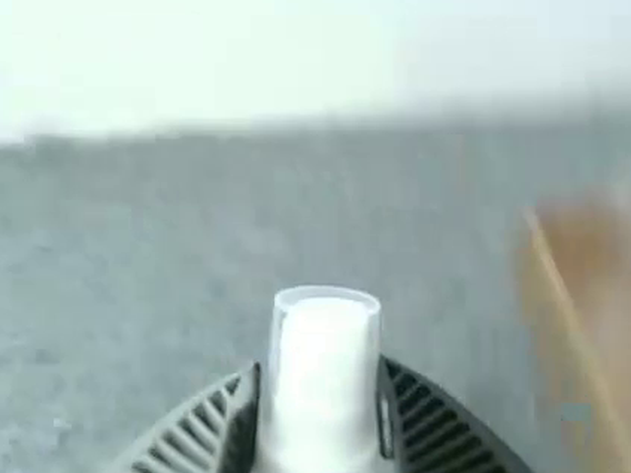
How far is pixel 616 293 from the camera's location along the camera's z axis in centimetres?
37.7

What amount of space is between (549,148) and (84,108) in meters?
0.323

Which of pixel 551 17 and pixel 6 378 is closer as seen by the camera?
pixel 6 378

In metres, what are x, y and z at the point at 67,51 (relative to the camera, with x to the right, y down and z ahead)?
(-0.159, -0.118, 0.450)

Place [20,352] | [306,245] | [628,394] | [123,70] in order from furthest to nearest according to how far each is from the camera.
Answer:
[123,70] > [306,245] > [20,352] > [628,394]

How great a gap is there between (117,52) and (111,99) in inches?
1.41

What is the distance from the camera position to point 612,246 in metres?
0.332

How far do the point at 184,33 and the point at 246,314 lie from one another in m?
0.188

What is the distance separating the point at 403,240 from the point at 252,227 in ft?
0.316

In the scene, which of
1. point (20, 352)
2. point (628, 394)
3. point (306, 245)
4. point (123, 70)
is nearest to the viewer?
point (628, 394)

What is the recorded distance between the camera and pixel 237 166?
18.64 inches

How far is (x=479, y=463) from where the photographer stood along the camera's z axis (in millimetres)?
93

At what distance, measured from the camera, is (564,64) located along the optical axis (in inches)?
18.32

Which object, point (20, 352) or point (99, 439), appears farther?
point (20, 352)

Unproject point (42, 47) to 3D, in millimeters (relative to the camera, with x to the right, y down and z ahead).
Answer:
(-174, -120, 448)

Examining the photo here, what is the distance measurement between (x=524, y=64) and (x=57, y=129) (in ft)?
1.077

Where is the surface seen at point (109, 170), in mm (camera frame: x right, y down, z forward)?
(-142, -45, 477)

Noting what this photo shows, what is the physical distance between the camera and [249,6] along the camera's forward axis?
432mm

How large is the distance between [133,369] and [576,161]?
0.315 m

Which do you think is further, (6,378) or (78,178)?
(78,178)

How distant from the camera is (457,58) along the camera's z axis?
0.460 meters

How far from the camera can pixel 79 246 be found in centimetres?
42.9

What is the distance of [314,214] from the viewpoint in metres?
0.438
